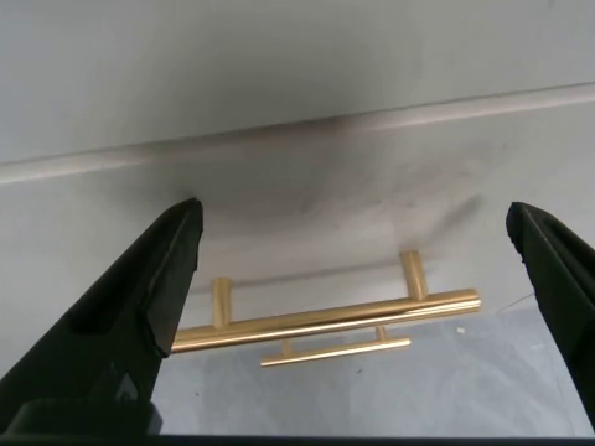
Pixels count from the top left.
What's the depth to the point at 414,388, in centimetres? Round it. 58 centimetres
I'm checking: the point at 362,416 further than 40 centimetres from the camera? yep
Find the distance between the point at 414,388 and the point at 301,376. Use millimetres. 168 millimetres
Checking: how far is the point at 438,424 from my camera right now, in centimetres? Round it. 56 centimetres
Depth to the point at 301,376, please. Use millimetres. 613 millimetres
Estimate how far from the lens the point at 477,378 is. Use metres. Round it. 0.57 metres
